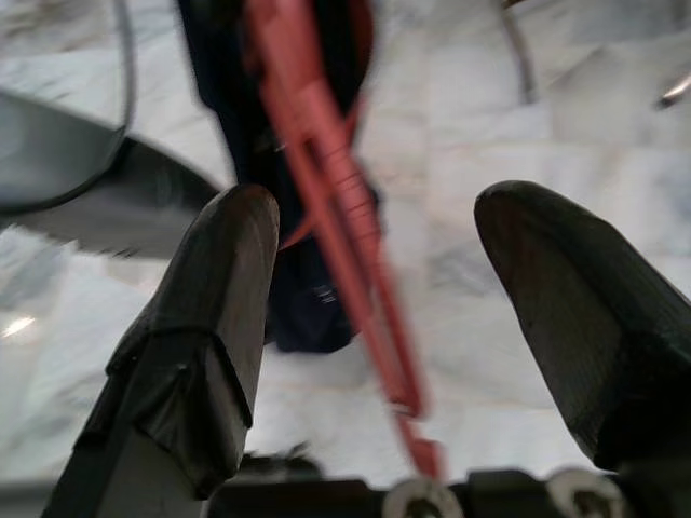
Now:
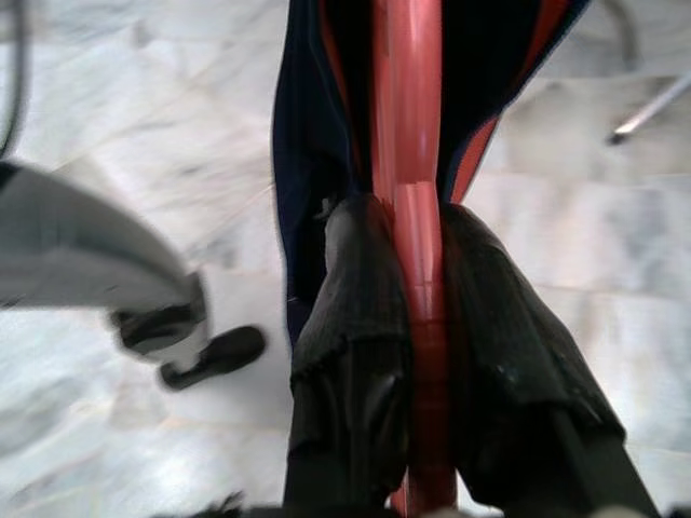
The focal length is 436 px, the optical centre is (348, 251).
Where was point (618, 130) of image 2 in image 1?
[666, 94]
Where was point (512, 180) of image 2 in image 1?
[555, 149]
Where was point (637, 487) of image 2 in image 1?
on the gripper
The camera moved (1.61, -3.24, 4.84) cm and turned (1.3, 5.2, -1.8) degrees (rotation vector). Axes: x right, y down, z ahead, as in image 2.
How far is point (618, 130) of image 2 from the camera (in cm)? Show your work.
Same point in image 1: (666, 94)
Lens distortion: small
Without the rotation = (666, 94) rotated by (-1.3, -5.2, 1.8) degrees = (611, 123)
Shift in x = 611 - 618 = -7 px, too small to triangulate
Estimated depth: about 93.5 cm
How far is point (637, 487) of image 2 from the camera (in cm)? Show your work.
Same point in image 1: it moves with the camera, so can't triangulate
Estimated depth: about 7.3 cm
